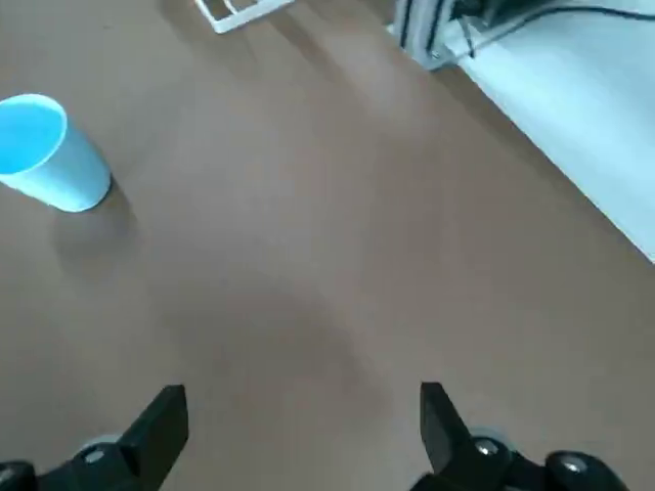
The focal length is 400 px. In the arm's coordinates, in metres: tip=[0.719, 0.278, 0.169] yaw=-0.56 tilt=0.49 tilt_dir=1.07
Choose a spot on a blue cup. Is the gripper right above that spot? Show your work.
Blue cup: at (51, 163)
Where the gripper would land: (326, 394)
Error right in the picture ~ -0.210 m
Error up in the picture ~ 0.169 m
Picture right, in the arm's axes = (cos(yaw), sin(yaw)) = (cos(-0.56), sin(-0.56)) = (0.847, -0.531)
Picture up, in the arm's axes = (-sin(yaw), cos(yaw)) = (0.531, 0.847)
Move = error right * picture right + error up * picture up = -0.210 * (0.847, -0.531) + 0.169 * (0.531, 0.847) = (-0.088, 0.255) m
New position = tip + move = (0.719, 0.278) + (-0.088, 0.255) = (0.631, 0.533) m
Distance to move = sqrt((-0.088)**2 + 0.255**2) = 0.270 m
Lined up (within 0.02 m)? 0.270 >= 0.02, so no
